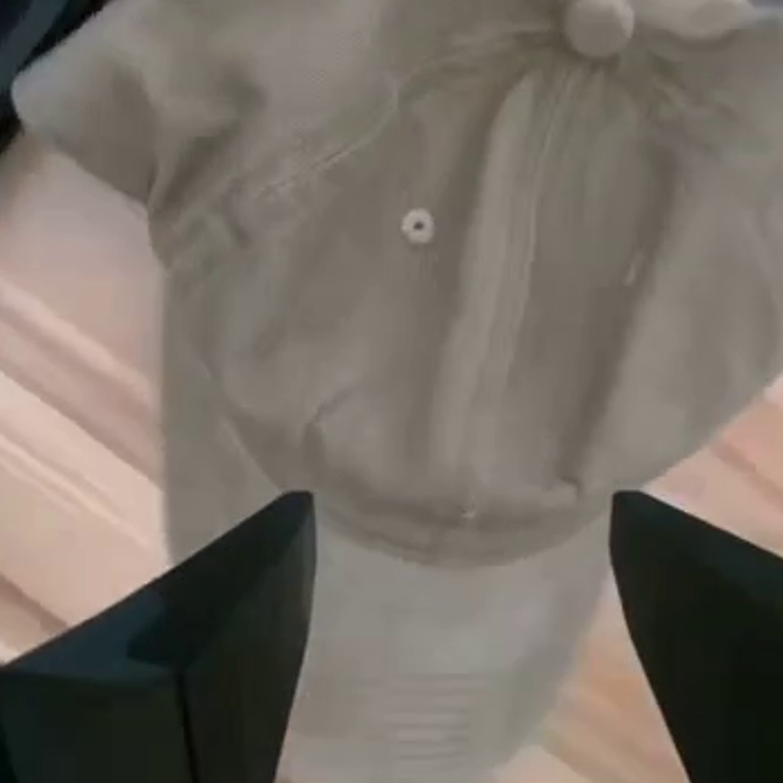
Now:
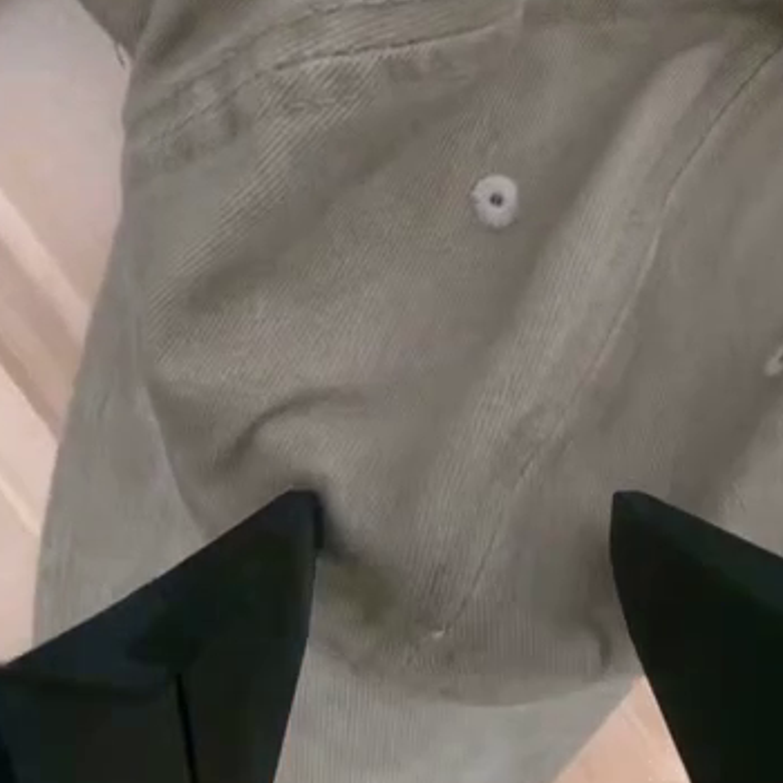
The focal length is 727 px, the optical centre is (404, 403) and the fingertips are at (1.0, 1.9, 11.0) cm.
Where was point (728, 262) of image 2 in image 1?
[575, 223]
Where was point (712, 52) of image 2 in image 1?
[534, 78]
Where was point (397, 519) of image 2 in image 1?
[417, 461]
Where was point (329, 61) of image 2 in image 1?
[291, 184]
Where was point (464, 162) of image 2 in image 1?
[390, 208]
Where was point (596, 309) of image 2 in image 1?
[507, 280]
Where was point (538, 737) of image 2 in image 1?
[553, 577]
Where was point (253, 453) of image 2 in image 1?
[317, 441]
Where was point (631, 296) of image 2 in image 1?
[527, 265]
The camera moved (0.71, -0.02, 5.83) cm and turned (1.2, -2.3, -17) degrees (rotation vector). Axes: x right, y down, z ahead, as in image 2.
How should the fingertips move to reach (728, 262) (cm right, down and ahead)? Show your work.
Match in image 1: (575, 223)
Lens distortion: small
Without the rotation = (575, 223) rotated by (-1.2, 2.3, 17) degrees = (648, 299)
Parallax in x = 648 - 728 = -80 px
Pixels from centre = 648 - 404 = 244 px
Depth = (focal length * move right - pixels from centre * move ahead) / parallax = (727 * 0.71 - 244 * 5.83) / (-80) = (516.17 - 1422.52) / (-80) = -906.35 / (-80) = 11.3 cm
Right of the camera = (x - centre x) * depth / focal length = (728 - 404) * 11.3 / 727 = 5.0 cm
Down from the camera = (y - centre y) * depth / focal length = (262 - 403) * 11.3 / 727 = -2.2 cm
Offset = (right, down, depth) - fingertips = (5.0, -2.2, 11.3) - (1.0, 1.9, 11.0) = (4.0, -4.1, 0.3) cm
If I closed now, would that point be between the fingertips? no
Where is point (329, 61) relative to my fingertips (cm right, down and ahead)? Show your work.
Match in image 1: (291, 184)
Lens distortion: small
Without the rotation = (291, 184) rotated by (-1.2, 2.3, 17) degrees = (387, 182)
Parallax in y = 182 - 61 = 121 px
Pixels from centre = 182 - 403 = -221 px
Depth = (focal length * move down - pixels from centre * move ahead) / parallax = (727 * (-0.02) - (-221) * 5.83) / 121 = (-14.54 - (-1288.43)) / 121 = 1273.89 / 121 = 10.5 cm
Right of the camera = (x - centre x) * depth / focal length = (329 - 404) * 10.5 / 727 = -1.1 cm
Down from the camera = (y - centre y) * depth / focal length = (61 - 403) * 10.5 / 727 = -4.9 cm
Offset = (right, down, depth) - fingertips = (-1.1, -4.9, 10.5) - (1.0, 1.9, 11.0) = (-2.1, -6.8, -0.5) cm
If I closed now, would that point be between the fingertips? no
